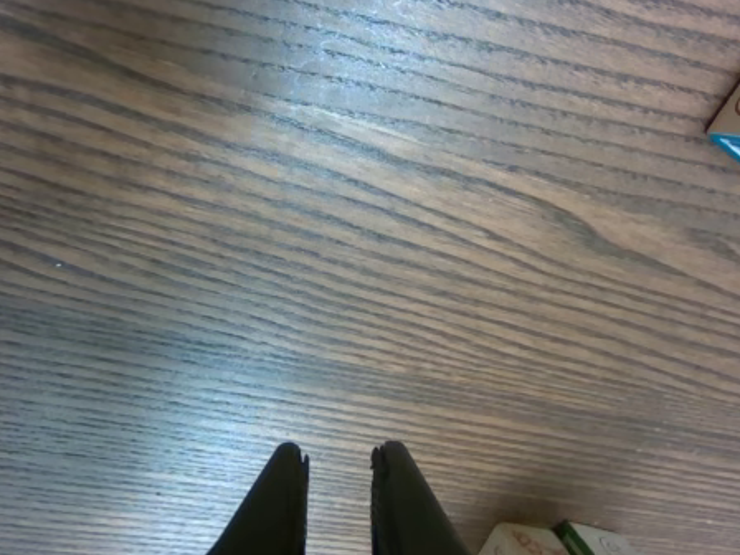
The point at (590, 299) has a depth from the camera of 188 mm.
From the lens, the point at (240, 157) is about 142 mm away.
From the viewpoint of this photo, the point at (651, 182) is 178 mm away.
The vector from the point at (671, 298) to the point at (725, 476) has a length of 101 mm.
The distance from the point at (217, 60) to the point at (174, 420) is 107 mm.
